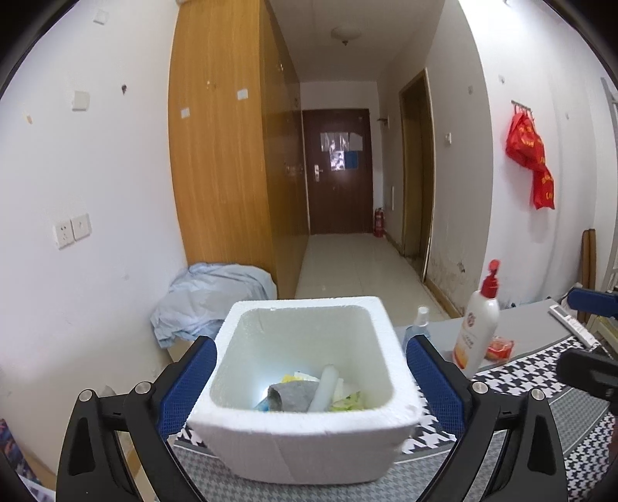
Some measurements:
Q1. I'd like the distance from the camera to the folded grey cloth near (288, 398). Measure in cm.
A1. 23.5 centimeters.

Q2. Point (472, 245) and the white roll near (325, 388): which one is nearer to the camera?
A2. The white roll near (325, 388).

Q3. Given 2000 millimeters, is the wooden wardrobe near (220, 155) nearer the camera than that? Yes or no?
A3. Yes.

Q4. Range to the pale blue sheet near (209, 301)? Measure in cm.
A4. 106.7 centimeters.

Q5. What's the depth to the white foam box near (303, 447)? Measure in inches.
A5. 5.4 inches.

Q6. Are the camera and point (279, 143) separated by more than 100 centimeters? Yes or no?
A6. Yes.

